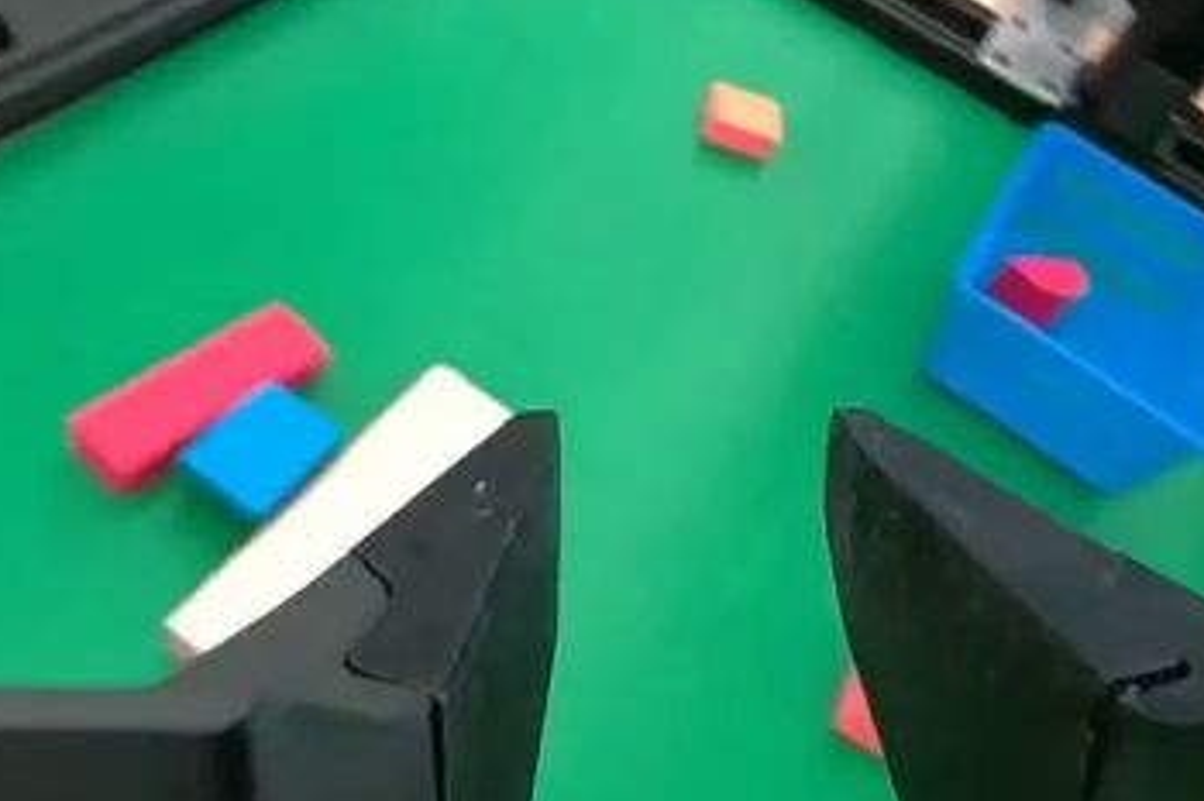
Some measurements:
- I'm about to grab the blue block located at (263,448). How wide is it? Use centimeters. Just the number.
= 3.6
- What's the depth of the blue block located at (263,448) in this frame? Use centimeters. Just the number.
= 31.7
- Give me the depth of the red block located at (135,428). Use centimeters. Just the number.
= 31.6
